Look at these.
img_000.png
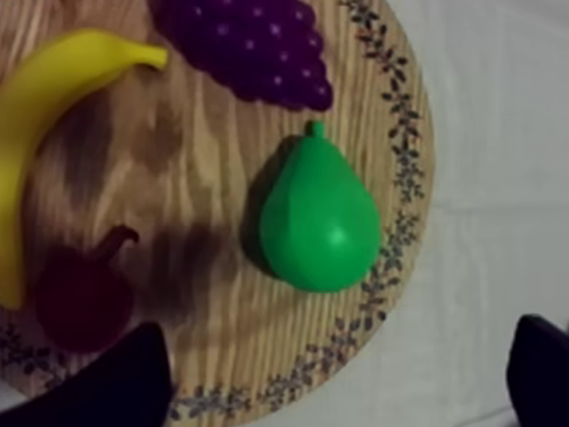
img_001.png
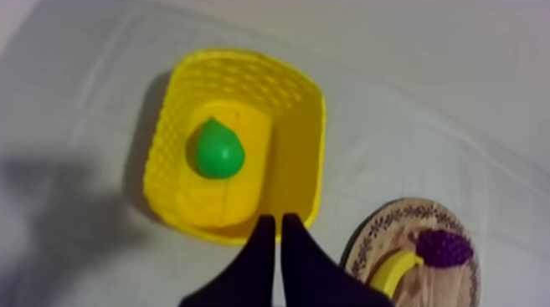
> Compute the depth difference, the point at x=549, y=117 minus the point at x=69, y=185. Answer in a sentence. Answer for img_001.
Along the optical axis, the point at x=549, y=117 lies beyond the point at x=69, y=185 by 15.7 centimetres.
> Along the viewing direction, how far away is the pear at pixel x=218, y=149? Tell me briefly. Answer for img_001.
The depth of the pear at pixel x=218, y=149 is 40.1 centimetres.
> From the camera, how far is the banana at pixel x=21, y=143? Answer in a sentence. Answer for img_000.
Seen from the camera, the banana at pixel x=21, y=143 lies at a depth of 22.6 centimetres.
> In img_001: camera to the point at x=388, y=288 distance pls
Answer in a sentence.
The camera is separated from the point at x=388, y=288 by 42.4 centimetres.
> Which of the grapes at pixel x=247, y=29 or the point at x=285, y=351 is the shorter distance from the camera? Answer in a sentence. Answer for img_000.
Weighing the grapes at pixel x=247, y=29 against the point at x=285, y=351 for camera distance, the nearer is the grapes at pixel x=247, y=29.
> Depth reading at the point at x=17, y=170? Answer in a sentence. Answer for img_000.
Along the camera's viewing axis, the point at x=17, y=170 is 22.6 centimetres out.
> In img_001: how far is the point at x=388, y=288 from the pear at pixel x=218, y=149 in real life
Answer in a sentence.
The estimated distance from the point at x=388, y=288 to the pear at pixel x=218, y=149 is 31.3 centimetres.
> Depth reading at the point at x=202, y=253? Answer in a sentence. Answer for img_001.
From where the picture was taken, the point at x=202, y=253 is about 40.9 centimetres away.
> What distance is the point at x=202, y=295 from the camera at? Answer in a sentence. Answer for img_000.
The distance between the lens and the point at x=202, y=295 is 29.8 centimetres.
